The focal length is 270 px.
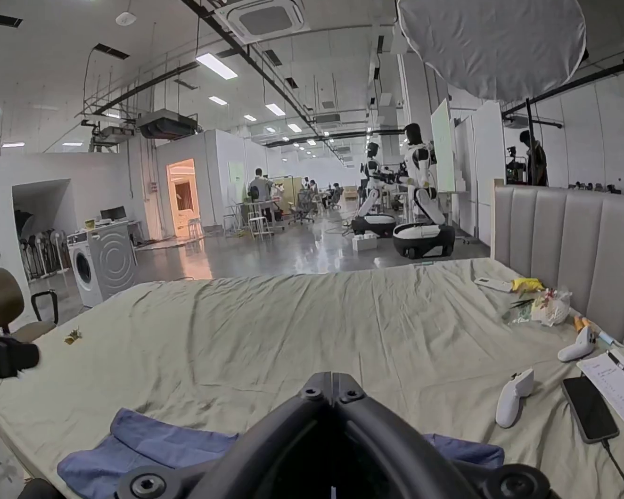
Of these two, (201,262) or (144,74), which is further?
(144,74)

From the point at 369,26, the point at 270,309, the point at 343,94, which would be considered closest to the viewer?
the point at 270,309

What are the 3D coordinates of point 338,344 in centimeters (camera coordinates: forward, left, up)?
(63.0, -6.3, -23.5)

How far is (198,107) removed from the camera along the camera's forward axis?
6985 mm

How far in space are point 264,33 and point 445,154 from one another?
3.234 meters

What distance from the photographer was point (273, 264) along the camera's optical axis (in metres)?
3.658

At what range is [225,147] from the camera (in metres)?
7.195

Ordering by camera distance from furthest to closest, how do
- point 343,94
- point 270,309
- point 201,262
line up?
point 343,94
point 201,262
point 270,309

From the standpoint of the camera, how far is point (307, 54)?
6360mm

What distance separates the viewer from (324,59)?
258.53 inches

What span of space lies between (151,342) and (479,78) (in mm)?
1691

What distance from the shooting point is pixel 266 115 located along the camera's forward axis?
7465 millimetres

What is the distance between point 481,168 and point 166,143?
812.2 centimetres

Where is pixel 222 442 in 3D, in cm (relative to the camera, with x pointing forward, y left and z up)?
(35.1, 15.4, -31.4)

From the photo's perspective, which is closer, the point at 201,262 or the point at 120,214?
the point at 201,262

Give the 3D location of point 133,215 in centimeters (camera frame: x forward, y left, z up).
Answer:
(674.0, 524.0, 104.5)

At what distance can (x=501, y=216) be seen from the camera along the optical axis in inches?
37.99

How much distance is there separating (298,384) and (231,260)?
151.93 inches

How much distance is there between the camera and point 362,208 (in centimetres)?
428.7

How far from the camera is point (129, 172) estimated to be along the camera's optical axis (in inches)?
258.33

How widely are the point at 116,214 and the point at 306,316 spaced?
776.1cm

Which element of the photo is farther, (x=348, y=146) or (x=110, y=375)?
(x=348, y=146)

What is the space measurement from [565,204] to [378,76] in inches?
307.72
